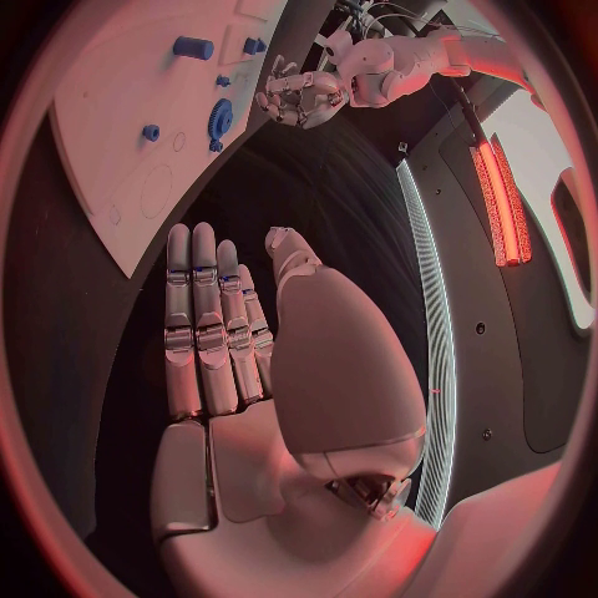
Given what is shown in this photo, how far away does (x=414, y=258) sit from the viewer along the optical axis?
1758 mm

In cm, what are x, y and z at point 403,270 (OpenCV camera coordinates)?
(105.7, -21.6, 142.4)

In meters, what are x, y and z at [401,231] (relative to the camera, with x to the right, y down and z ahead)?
(1.311, -0.661, 1.739)

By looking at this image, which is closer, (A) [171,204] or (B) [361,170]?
(A) [171,204]

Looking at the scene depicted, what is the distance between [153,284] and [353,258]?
3.124ft

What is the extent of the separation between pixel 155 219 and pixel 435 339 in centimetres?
209.4

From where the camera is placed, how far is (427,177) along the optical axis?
74.94 inches

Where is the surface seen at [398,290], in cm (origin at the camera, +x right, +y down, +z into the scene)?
(86.5, -5.2, 124.3)

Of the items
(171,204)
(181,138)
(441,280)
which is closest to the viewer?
(181,138)

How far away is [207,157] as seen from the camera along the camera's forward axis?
0.253 meters

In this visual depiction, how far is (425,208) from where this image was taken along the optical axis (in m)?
1.890

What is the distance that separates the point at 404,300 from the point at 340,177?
98.8 centimetres

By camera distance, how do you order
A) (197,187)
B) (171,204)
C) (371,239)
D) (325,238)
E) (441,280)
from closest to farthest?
(171,204), (197,187), (325,238), (371,239), (441,280)

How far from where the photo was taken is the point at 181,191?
228 millimetres

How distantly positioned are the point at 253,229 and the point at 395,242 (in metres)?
1.508

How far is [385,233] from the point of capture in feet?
4.571

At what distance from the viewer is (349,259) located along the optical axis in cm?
92.8

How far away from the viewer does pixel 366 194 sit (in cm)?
139.0

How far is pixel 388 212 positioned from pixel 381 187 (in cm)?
37.9

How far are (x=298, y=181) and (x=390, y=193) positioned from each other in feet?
5.880

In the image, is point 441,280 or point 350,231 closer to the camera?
point 350,231

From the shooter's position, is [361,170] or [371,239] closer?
[371,239]

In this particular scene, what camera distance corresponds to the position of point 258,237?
60.3 centimetres
